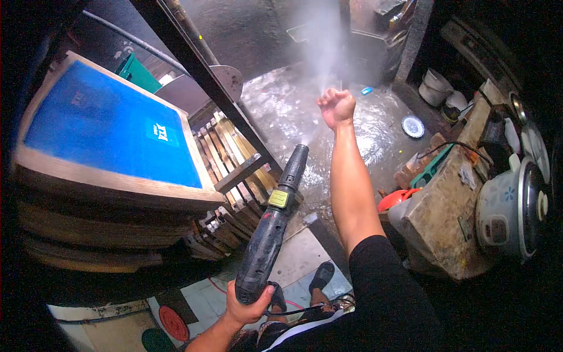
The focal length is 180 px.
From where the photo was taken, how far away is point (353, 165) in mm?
339

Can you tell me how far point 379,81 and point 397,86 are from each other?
0.181 m

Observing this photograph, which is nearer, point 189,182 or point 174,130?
point 189,182

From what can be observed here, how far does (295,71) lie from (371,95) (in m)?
0.868

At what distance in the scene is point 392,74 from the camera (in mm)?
1247

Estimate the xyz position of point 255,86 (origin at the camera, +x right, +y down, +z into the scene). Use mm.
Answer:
(-441, -1043, 1931)

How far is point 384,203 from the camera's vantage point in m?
1.034

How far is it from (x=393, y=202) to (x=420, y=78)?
1.078 m

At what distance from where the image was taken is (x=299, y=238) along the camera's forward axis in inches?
50.84

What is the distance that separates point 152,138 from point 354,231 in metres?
0.531

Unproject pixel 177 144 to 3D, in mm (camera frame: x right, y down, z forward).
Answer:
(-361, -94, 478)

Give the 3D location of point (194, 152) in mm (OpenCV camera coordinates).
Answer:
(-327, -72, 537)

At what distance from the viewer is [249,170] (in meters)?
0.556

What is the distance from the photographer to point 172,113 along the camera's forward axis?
559 millimetres

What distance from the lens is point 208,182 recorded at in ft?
1.680

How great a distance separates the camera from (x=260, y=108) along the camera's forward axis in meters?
1.745

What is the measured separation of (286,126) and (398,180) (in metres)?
1.055

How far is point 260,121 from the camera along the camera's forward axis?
5.600 feet

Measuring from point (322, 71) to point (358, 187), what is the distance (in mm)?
1694
